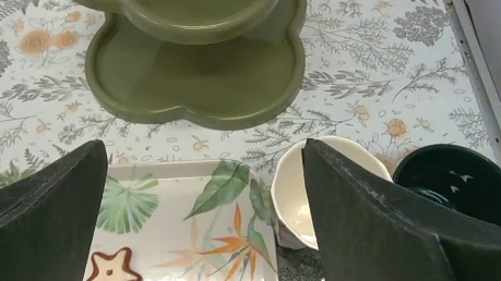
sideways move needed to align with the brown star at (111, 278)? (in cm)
Close to 8.1 cm left.

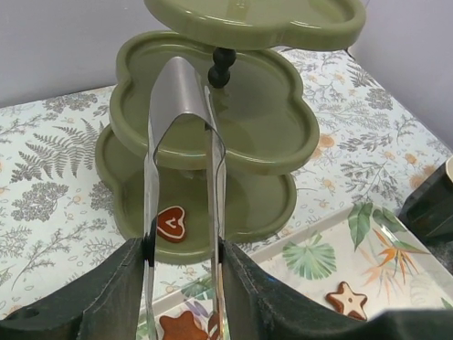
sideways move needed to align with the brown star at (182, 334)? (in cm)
Close to 0.3 cm left.

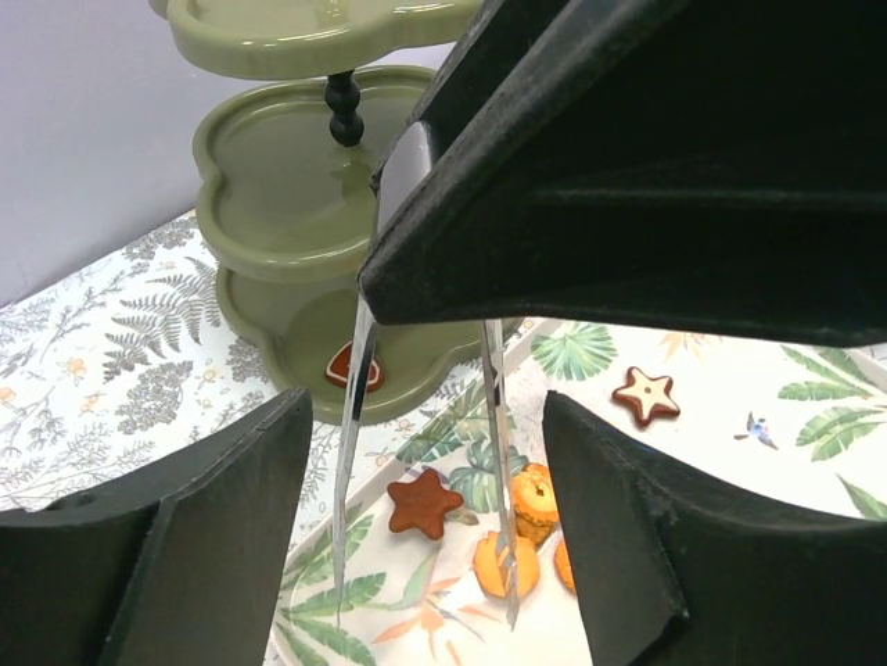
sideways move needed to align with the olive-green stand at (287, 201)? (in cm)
Close to 9.6 cm left.

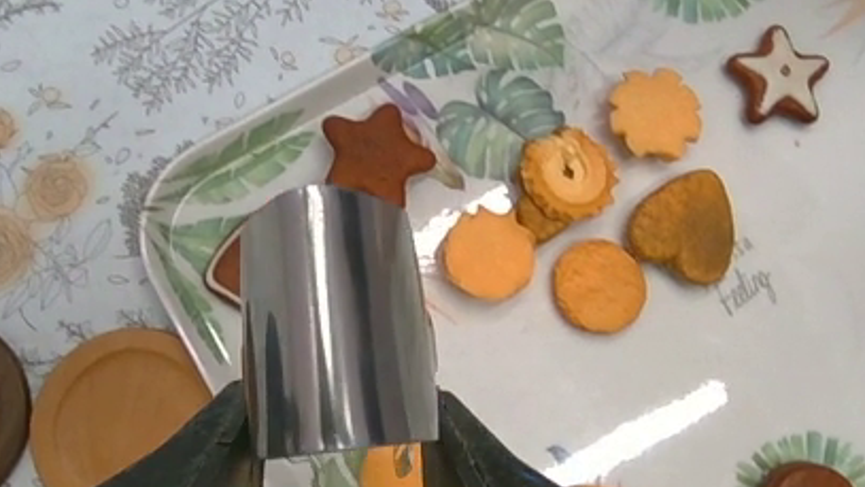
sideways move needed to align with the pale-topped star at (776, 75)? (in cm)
Close to 20.0 cm right.

